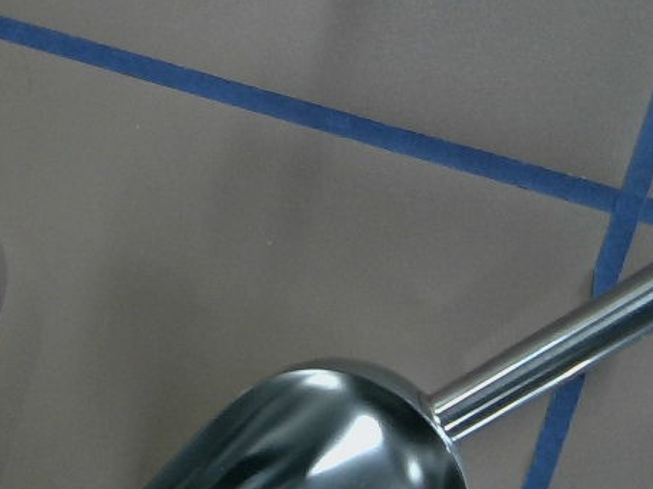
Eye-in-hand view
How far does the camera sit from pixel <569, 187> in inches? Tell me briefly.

The scene depth at pixel <569, 187> is 10.7 inches.

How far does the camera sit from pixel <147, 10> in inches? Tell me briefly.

The scene depth at pixel <147, 10> is 10.9 inches.

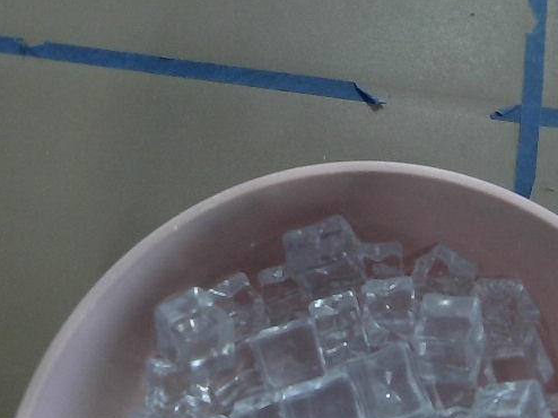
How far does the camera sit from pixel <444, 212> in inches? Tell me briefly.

The scene depth at pixel <444, 212> is 6.7 inches.

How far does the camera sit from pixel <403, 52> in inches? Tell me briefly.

The scene depth at pixel <403, 52> is 10.7 inches.

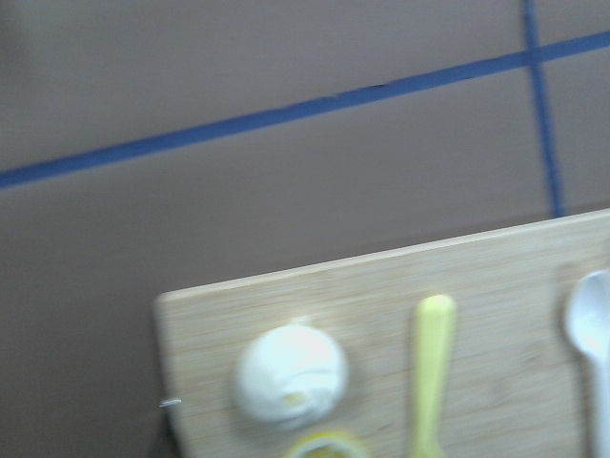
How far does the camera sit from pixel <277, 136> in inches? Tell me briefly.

The scene depth at pixel <277, 136> is 10.8 inches.

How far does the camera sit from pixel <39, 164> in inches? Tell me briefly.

The scene depth at pixel <39, 164> is 10.3 inches.

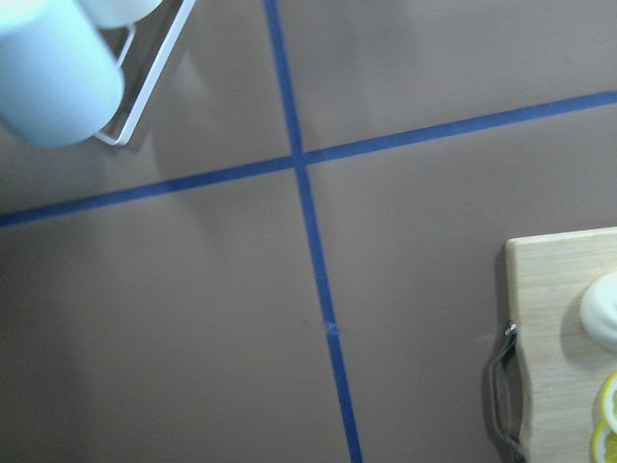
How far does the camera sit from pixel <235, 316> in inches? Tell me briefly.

The scene depth at pixel <235, 316> is 14.3 inches.

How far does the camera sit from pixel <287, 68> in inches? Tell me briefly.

The scene depth at pixel <287, 68> is 13.4 inches.

